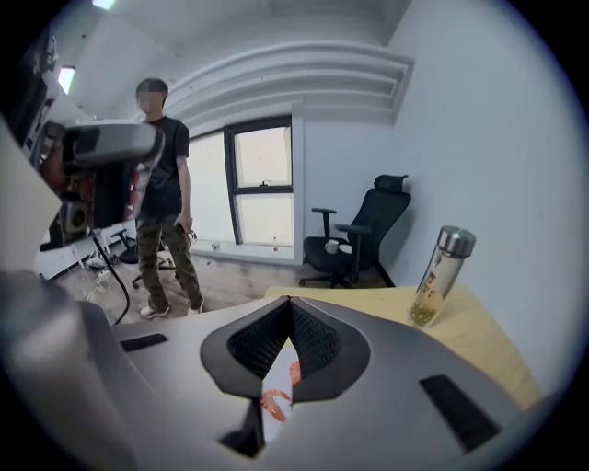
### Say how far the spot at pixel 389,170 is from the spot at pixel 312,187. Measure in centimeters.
Approx. 84.3 cm.

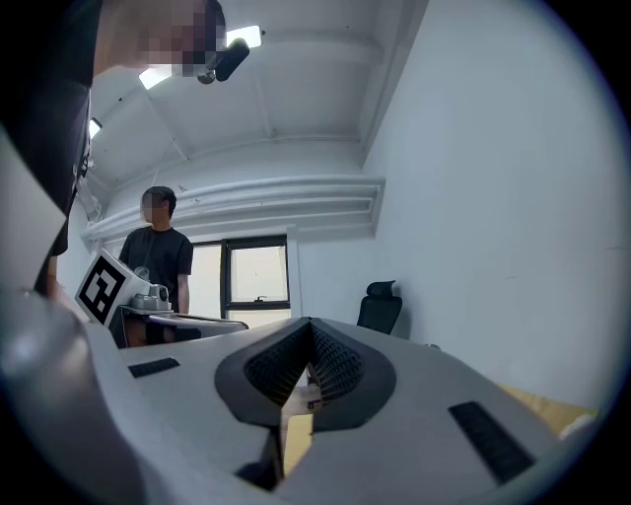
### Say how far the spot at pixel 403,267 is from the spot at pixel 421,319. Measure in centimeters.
Approx. 45.6 cm.

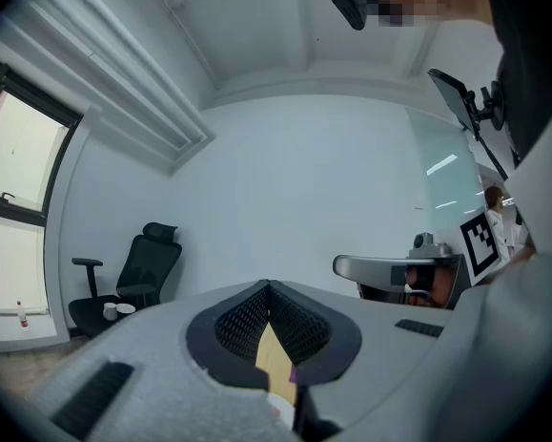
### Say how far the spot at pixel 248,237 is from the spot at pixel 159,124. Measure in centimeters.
Approx. 145.4 cm.

